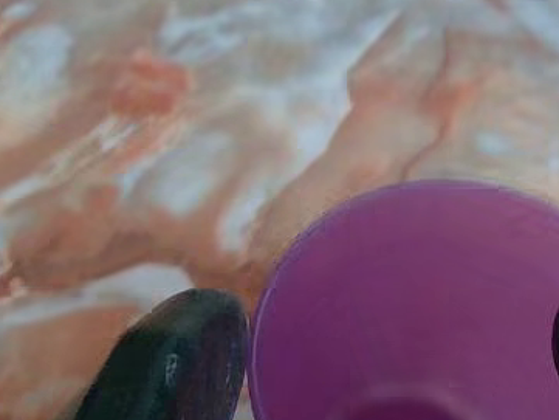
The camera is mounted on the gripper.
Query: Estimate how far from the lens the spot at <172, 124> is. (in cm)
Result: 26.2cm, roughly.
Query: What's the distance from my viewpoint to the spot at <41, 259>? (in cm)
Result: Its depth is about 22.4cm.
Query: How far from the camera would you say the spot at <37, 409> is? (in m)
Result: About 0.189m.
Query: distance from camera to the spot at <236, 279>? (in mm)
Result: 213mm from the camera.
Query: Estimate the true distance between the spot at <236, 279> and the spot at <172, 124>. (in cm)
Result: Just about 8.0cm.
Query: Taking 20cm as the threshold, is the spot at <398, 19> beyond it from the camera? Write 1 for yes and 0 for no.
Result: 1
